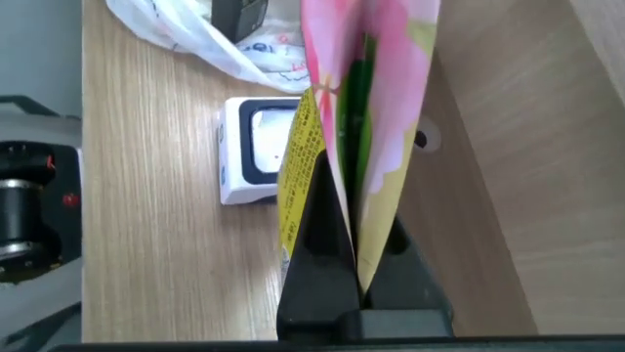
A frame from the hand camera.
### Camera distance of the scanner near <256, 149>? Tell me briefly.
I'd say 10.7 inches.

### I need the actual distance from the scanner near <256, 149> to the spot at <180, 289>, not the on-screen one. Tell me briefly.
Best guess: 5.3 inches.

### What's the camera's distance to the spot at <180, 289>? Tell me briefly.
Roughly 10.4 inches from the viewpoint.

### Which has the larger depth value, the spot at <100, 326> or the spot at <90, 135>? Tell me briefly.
The spot at <90, 135> is farther.

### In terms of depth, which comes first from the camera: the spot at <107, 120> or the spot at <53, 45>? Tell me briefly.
It's the spot at <107, 120>.

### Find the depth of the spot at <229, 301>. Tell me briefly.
Somewhere near 10.8 inches.

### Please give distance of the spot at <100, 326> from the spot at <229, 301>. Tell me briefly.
About 3.8 inches, straight-line.

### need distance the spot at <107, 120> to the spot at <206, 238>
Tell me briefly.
Approximately 5.6 inches.

